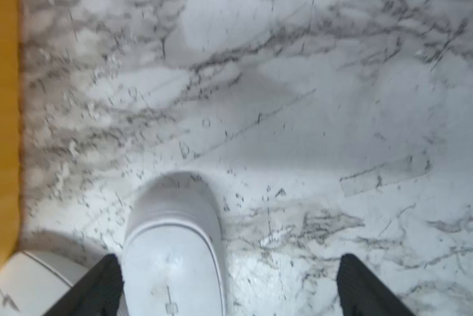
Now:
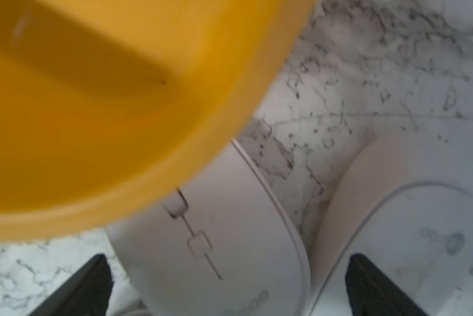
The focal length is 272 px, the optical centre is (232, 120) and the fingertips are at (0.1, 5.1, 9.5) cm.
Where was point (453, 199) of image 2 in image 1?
[160, 233]
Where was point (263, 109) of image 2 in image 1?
[70, 224]
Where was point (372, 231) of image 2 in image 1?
[127, 277]
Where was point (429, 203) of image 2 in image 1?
[148, 244]
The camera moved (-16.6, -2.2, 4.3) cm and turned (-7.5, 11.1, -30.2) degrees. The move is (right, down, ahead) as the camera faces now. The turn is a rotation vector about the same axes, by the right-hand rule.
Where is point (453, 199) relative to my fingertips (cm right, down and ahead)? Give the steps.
In image 1: (160, 233)
Lens distortion: small
Corrected for the turn = (160, 233) rotated by (7.5, -11.1, 30.2) degrees = (64, 135)
Disparity in x = 64 - 453 = -389 px
Pixels from centre = 64 - 232 = -168 px
Depth = (focal length * move right - pixels from centre * move ahead) / disparity = (272 * (-16.6) - (-168) * 4.3) / (-389) = (-4515.2 - (-722.4)) / (-389) = -3792.8 / (-389) = 9.8 cm
Right of the camera ≈ 8.0 cm
Down from the camera ≈ 2.6 cm
Offset = (right, down, depth) - fingertips = (8.0, 2.6, 9.8) - (0.1, 5.1, 9.5) = (7.9, -2.5, 0.3) cm
Would the fingertips close on that exact spot? no
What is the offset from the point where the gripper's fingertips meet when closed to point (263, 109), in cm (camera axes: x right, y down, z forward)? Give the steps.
In image 1: (70, 224)
Lens distortion: small
Corrected for the turn = (70, 224) rotated by (7.5, -11.1, 30.2) degrees = (-33, 78)
Disparity in x = -33 - 263 = -296 px
Pixels from centre = -33 - 232 = -265 px
Depth = (focal length * move right - pixels from centre * move ahead) / disparity = (272 * (-16.6) - (-265) * 4.3) / (-296) = (-4515.2 - (-1139.5)) / (-296) = -3375.7 / (-296) = 11.4 cm
Right of the camera = (x - centre x) * depth / focal length = (263 - 232) * 11.4 / 272 = 1.3 cm
Down from the camera = (y - centre y) * depth / focal length = (109 - 120) * 11.4 / 272 = -0.5 cm
Offset = (right, down, depth) - fingertips = (1.3, -0.5, 11.4) - (0.1, 5.1, 9.5) = (1.2, -5.6, 1.9) cm
Would the fingertips close on that exact spot? no
